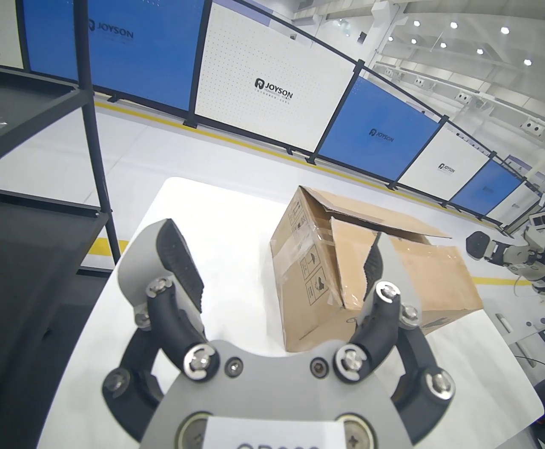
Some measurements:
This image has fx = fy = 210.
(1) Which object has the greater depth, the spot at pixel <288, 157> or the spot at pixel <158, 182>?
Solution: The spot at pixel <288, 157>.
(2) Which object has the greater depth, the spot at pixel <308, 128> or the spot at pixel <265, 43>?
Solution: The spot at pixel <308, 128>.
(3) Which object has the greater depth, the spot at pixel <256, 296> or the spot at pixel <111, 332>?
Solution: The spot at pixel <256, 296>.
(4) What's the camera's distance to the spot at pixel <442, 303>? Write numbers in words.
Solution: One foot.
(5) What is the distance between the spot at pixel <158, 182> and the spot at pixel <442, 303>, measured point to point? Write numbers in words.
Solution: Five feet.
(6) Not the pixel distance, the real one: how far is the spot at pixel <256, 296> from the spot at pixel <308, 128>? Write numbers in words.
Solution: Eight feet.
(7) How distant is the spot at pixel <111, 332> from the spot at pixel <265, 43>? Write numbers in words.
Solution: Eight feet.
